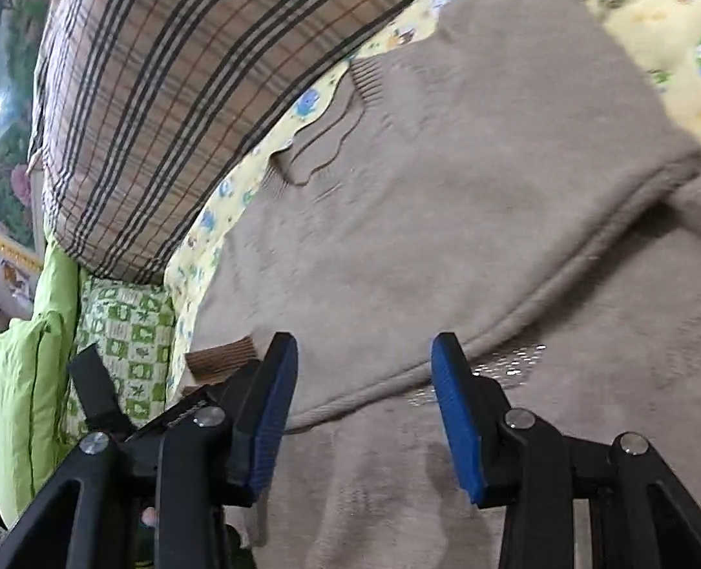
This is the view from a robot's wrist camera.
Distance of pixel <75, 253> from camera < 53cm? no
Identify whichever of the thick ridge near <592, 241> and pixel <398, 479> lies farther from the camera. Pixel <398, 479> is more distant.
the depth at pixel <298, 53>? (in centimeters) Roughly 36.4cm.
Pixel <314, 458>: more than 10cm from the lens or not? yes
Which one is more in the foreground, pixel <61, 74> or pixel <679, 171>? It's pixel <679, 171>.
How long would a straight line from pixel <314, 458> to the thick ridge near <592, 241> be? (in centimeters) It's about 19.6cm.
